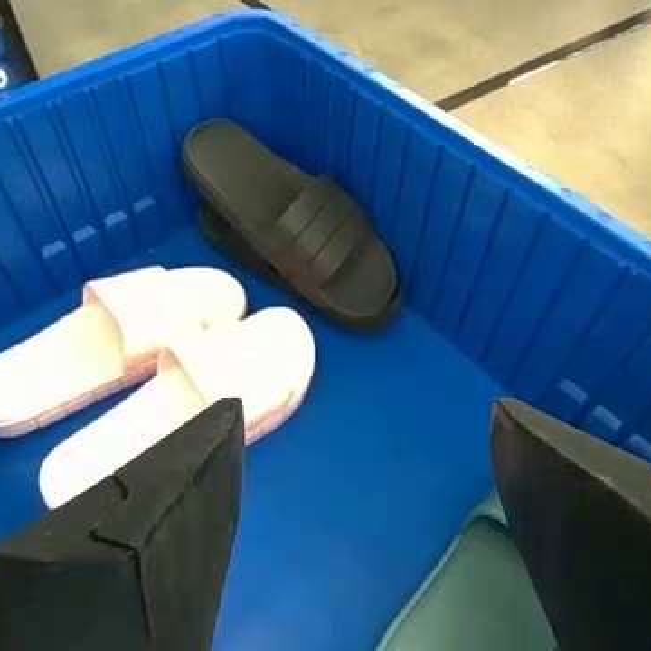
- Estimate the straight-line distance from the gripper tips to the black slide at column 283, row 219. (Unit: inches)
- 16 inches.
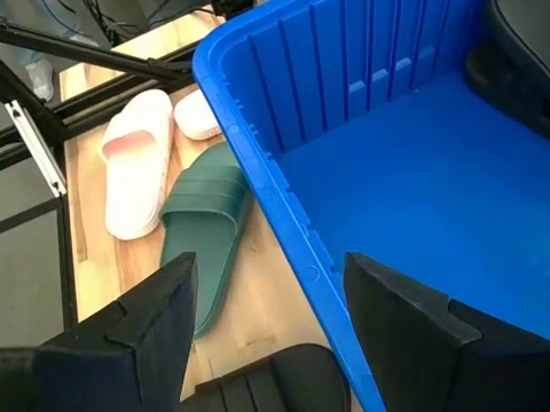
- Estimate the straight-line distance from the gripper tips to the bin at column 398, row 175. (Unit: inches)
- 15 inches.
